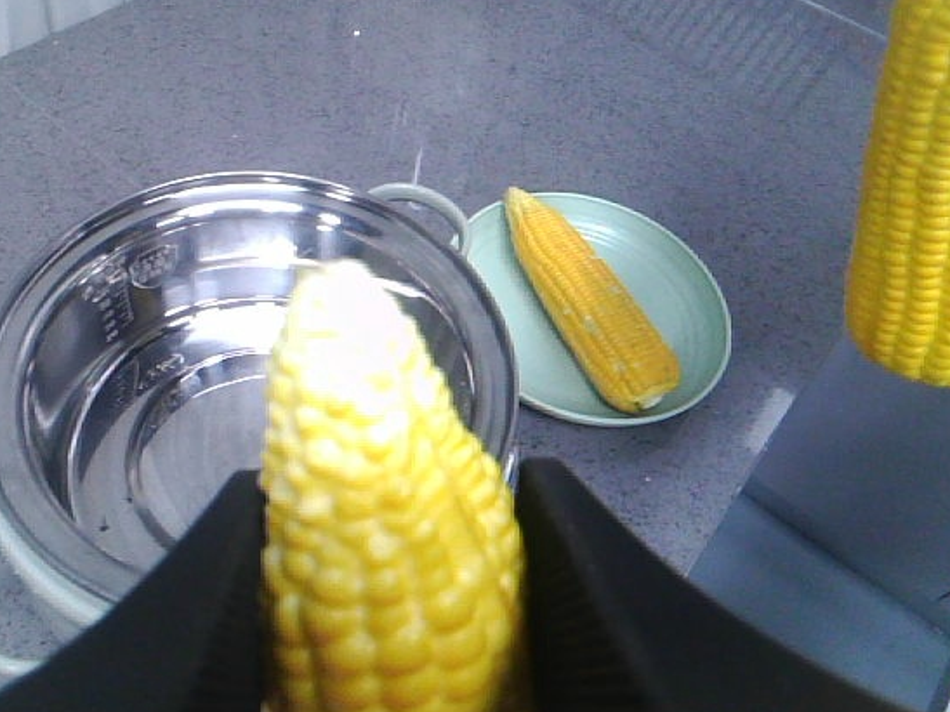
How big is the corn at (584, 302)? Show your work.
Physical size ≈ 17.3 cm
Opposite edges: (506, 197), (657, 401)
Size in the image = √((657 - 506)² + (401 - 197)²) = 254 px
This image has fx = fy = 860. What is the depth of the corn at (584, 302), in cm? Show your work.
Depth = focal length × physical size / size in the image = 860 × 17.3 / 254 = 58.6 cm
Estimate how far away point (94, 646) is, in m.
0.076
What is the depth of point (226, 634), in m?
0.083
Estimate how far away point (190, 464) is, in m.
0.454
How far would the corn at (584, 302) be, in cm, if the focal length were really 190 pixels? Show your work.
Depth = focal length × physical size / size in the image = 190 × 17.3 / 254 = 12.9 cm
